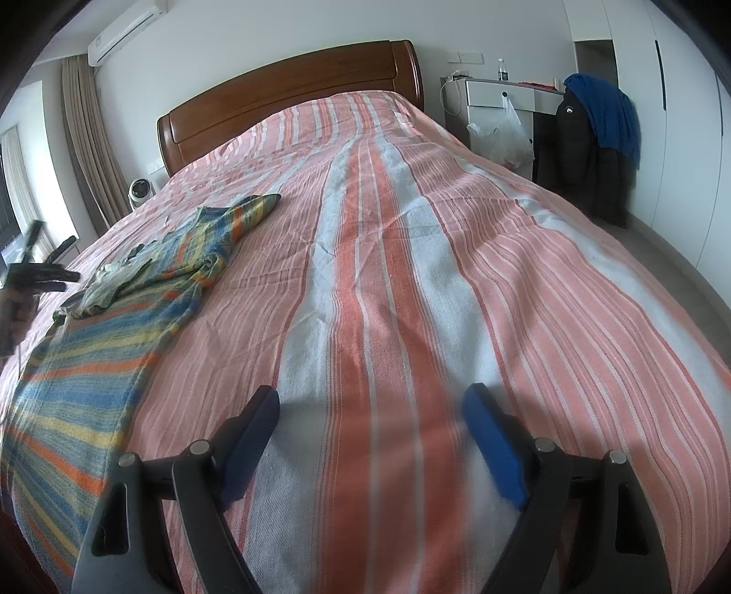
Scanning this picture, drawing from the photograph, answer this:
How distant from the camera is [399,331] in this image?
4.97 inches

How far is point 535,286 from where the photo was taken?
0.419ft

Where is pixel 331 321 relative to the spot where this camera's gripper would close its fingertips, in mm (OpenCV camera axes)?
(-20, -32, 12)

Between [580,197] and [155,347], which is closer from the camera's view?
[155,347]

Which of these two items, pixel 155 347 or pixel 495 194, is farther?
pixel 495 194

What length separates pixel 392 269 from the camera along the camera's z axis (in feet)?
0.54

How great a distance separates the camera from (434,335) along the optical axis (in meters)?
0.12

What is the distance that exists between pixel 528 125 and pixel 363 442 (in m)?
1.73

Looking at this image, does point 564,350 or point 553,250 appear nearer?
point 564,350

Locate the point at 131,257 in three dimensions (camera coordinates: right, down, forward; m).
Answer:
(-0.415, -0.097, 0.349)

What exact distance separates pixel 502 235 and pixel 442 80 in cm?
187.1

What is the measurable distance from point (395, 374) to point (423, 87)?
1876 millimetres

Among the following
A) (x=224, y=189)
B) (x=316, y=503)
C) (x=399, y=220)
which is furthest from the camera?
(x=224, y=189)

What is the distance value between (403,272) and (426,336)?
0.172 ft

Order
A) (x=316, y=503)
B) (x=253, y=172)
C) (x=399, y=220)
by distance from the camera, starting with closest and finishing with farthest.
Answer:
(x=316, y=503) → (x=399, y=220) → (x=253, y=172)

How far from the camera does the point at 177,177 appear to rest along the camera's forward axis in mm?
1366

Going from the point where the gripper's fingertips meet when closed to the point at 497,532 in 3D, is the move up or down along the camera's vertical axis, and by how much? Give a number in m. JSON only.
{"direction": "down", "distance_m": 0.028}

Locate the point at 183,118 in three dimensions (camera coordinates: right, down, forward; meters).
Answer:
(-1.293, -1.349, 1.256)

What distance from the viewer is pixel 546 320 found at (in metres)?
0.11

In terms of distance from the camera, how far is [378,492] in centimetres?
7.6

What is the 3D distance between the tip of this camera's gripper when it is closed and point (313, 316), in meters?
0.05

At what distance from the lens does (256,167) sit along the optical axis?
698mm

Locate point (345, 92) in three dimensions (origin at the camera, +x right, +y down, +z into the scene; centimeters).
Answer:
(-14.8, -130.8, 128.1)

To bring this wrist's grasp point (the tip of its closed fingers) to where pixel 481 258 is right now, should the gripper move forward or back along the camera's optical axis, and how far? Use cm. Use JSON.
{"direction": "forward", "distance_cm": 2.7}

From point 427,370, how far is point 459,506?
0.05m

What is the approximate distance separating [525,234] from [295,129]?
4.468 ft

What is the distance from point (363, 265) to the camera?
0.17 m
